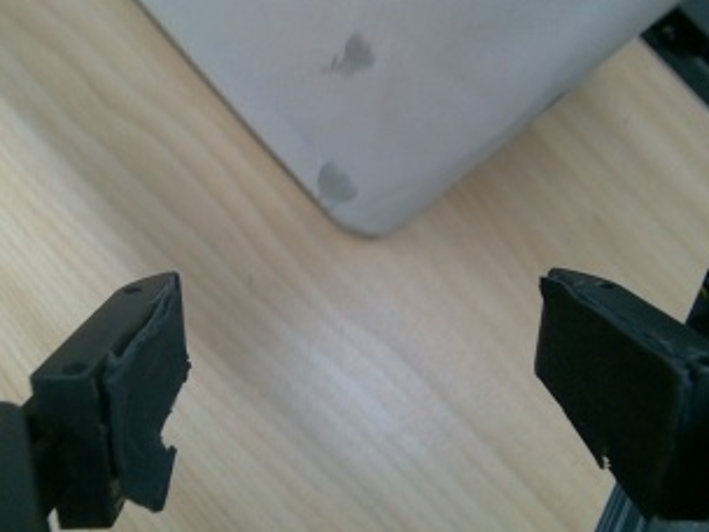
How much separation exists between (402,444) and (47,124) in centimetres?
19.0

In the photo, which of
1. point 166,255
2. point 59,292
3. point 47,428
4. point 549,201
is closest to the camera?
point 47,428

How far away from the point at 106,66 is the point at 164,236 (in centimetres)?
8.2

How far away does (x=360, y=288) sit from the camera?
22.4cm

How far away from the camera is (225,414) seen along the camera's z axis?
183 millimetres

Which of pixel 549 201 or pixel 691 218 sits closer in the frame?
pixel 549 201

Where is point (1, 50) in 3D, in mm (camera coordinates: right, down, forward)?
(-142, -87, 192)

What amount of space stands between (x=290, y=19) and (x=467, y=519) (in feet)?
0.660

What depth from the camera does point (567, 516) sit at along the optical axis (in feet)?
0.747

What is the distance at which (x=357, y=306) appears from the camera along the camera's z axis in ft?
0.722

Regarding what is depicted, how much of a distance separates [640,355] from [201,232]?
167 mm

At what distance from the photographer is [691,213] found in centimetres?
34.4

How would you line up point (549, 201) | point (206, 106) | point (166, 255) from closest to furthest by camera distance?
point (166, 255) < point (206, 106) < point (549, 201)

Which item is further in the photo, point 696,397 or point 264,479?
point 264,479

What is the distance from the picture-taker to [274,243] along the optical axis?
0.214m

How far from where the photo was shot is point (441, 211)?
25.8 centimetres

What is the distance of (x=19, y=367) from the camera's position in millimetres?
160

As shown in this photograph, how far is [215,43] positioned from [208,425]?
0.149m

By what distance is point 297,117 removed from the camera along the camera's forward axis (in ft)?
0.645

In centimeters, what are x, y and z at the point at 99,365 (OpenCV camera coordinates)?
(-3.3, 1.3, 6.4)

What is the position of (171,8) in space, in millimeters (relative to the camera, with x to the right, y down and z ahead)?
(-77, -108, 206)

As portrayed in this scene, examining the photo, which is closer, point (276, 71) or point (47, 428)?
point (47, 428)

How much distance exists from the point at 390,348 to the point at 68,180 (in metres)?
0.146
